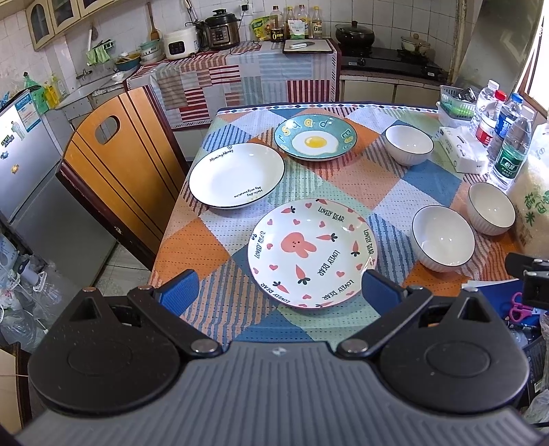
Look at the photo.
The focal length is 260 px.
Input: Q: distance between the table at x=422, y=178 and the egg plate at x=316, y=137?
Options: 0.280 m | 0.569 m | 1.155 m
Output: 0.280 m
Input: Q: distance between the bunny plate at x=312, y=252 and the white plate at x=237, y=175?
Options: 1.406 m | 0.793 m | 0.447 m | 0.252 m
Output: 0.252 m
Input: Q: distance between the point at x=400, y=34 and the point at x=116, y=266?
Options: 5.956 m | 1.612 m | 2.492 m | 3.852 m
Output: 2.492 m
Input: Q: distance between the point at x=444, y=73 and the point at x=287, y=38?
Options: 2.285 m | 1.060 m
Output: 1.060 m
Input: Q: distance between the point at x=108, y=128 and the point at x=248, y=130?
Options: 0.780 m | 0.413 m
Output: 0.413 m
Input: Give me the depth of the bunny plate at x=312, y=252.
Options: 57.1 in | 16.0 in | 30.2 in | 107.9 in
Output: 16.0 in
